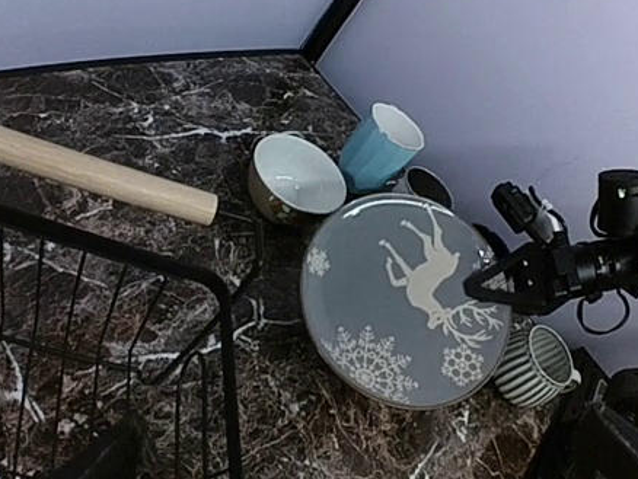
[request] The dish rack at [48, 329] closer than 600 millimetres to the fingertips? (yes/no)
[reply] Yes.
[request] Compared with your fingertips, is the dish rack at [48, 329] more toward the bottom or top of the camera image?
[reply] Top.
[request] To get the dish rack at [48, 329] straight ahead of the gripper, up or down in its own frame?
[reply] Down.
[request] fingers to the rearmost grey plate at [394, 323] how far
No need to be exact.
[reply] ~373 millimetres.
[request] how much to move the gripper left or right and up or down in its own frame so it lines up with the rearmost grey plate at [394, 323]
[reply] Right by 32 millimetres and down by 221 millimetres.
